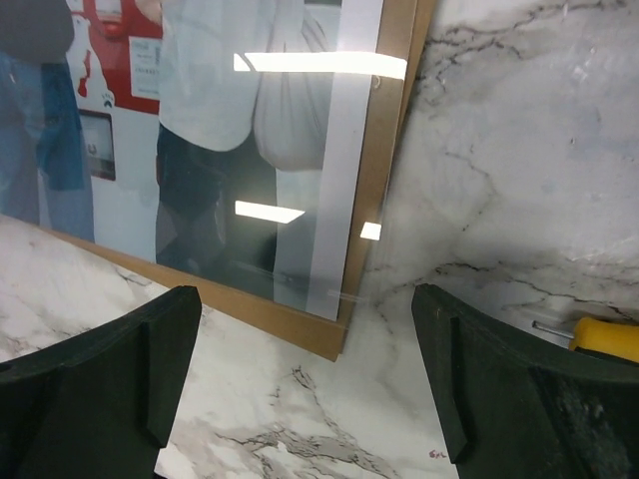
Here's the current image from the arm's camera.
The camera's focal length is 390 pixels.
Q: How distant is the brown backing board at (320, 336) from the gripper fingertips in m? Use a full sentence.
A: The gap from the gripper tips to the brown backing board at (320, 336) is around 0.034 meters.
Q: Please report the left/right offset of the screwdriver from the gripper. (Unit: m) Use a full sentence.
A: The lateral shift required before the jaws line up with the screwdriver is 0.093 meters to the right.
